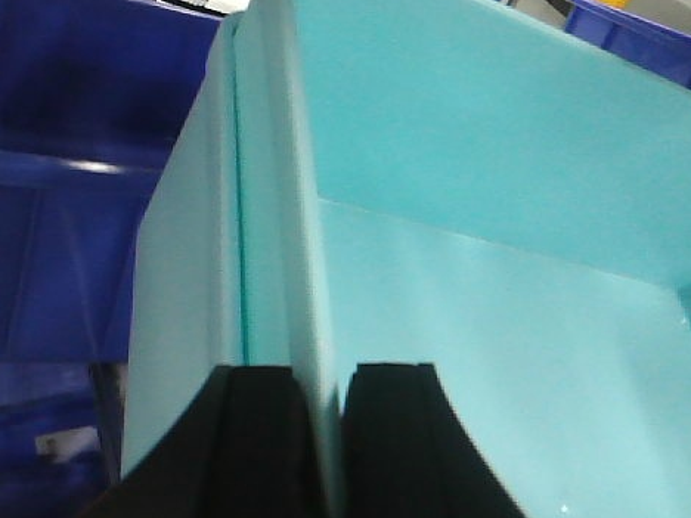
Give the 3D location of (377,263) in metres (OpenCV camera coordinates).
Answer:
(0.012, 0.002, 0.282)

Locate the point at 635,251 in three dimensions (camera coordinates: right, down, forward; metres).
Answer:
(0.135, -0.004, 0.352)

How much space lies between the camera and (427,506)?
0.084 m

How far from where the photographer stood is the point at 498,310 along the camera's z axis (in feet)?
0.983

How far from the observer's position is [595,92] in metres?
0.282

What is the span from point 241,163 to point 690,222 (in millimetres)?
251

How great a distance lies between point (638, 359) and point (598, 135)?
0.343 ft

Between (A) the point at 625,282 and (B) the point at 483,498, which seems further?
(A) the point at 625,282

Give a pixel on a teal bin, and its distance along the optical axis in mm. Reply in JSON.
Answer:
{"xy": [477, 177], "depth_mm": 300}

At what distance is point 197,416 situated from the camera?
9.9cm

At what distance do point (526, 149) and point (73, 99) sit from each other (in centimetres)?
63.8

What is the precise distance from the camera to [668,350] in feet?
1.156

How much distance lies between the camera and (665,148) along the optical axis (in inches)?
12.26

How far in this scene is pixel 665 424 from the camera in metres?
0.327

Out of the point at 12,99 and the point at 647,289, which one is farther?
the point at 12,99

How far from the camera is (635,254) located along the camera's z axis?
354mm

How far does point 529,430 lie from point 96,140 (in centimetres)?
67.0

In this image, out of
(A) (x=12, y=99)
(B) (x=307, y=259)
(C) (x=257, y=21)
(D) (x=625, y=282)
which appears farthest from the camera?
(A) (x=12, y=99)
